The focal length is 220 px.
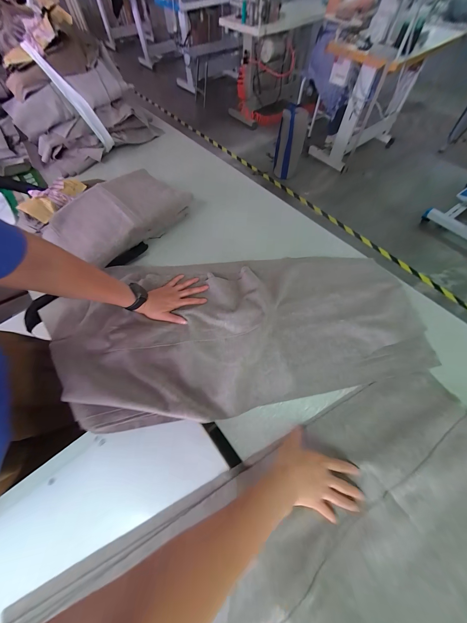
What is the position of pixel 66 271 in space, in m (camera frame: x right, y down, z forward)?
(-0.272, -0.066, 0.350)

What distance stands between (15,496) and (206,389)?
15.16 inches

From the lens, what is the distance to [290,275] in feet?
1.871

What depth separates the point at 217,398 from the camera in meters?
0.437

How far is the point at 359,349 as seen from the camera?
492mm

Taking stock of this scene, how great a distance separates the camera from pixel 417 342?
0.504 meters

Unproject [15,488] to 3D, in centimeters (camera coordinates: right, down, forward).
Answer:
(-40.1, 32.4, 39.5)

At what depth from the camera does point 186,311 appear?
532mm

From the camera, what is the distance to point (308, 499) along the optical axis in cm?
33.1

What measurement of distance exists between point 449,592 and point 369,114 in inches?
106.93

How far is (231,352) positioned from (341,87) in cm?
257.7

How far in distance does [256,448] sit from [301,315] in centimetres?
30.3

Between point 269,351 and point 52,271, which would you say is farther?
point 269,351

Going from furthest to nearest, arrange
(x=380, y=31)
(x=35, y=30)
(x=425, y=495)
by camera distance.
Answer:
(x=380, y=31) → (x=35, y=30) → (x=425, y=495)

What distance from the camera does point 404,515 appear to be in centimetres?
35.2

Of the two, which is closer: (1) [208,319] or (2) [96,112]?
(1) [208,319]

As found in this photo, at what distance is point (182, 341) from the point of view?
496 mm

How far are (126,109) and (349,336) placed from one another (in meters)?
1.123

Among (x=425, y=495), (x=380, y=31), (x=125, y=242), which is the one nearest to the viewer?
(x=425, y=495)

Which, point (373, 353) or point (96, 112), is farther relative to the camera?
point (96, 112)

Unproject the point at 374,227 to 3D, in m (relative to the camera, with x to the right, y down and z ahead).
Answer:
(1.234, -0.732, 1.882)

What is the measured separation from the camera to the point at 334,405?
44.8 cm

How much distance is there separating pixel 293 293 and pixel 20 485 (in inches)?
26.56
